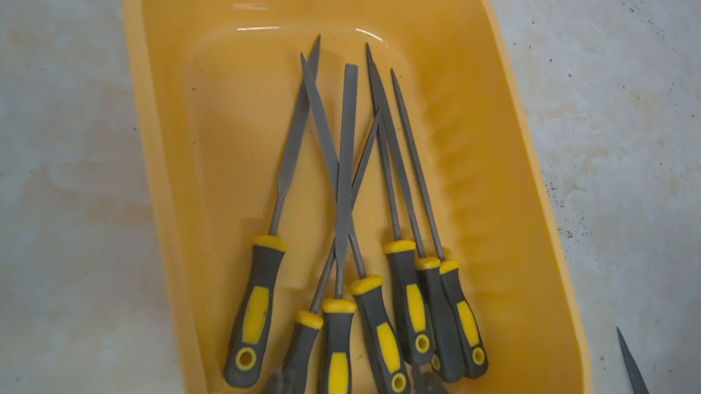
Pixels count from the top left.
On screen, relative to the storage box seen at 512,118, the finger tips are lower.
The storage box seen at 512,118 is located 13.9 centimetres from the end effector's fingertips.
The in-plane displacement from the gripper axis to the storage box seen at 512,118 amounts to 8.5 centimetres right and 3.1 centimetres up.
